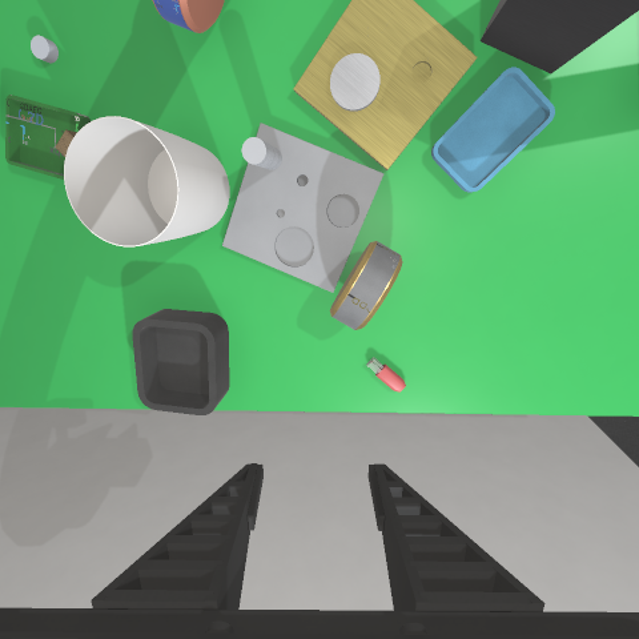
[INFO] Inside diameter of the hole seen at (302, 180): 1.2 centimetres
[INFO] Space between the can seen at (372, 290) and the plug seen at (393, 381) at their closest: 5.5 centimetres
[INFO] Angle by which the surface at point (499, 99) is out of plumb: 90 deg
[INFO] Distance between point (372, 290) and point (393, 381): 14.2 centimetres
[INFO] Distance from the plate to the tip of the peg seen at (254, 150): 6.2 centimetres
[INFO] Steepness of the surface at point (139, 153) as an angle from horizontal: 88 deg
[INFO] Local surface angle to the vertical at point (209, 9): 0 deg
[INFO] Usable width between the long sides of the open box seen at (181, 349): 8.0 centimetres
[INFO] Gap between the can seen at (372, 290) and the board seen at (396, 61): 7.0 centimetres
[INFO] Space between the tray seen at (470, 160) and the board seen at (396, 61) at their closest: 2.0 centimetres
